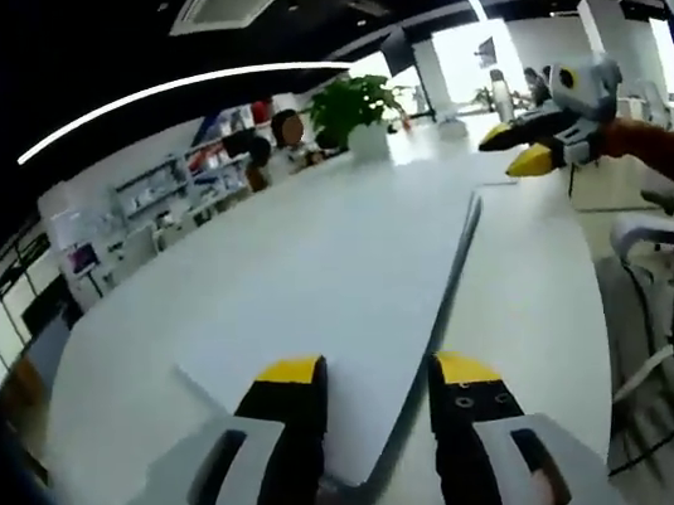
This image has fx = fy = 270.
Prompt: Range to the spot at 474,209, in cm? No need to be exact. Use a full sentence.
Response: The z-distance from the camera to the spot at 474,209 is 23 centimetres.

Prompt: is the spot at 485,53 more distant from the lens than the spot at 310,324
Response: yes

Prompt: Estimate how far the spot at 567,135 lies from the spot at 474,209 in the physical scene. I need it in cm. No need to be exact. Use a full sentence.
Response: Measured point to point, the spot at 474,209 and the spot at 567,135 are 13 centimetres apart.

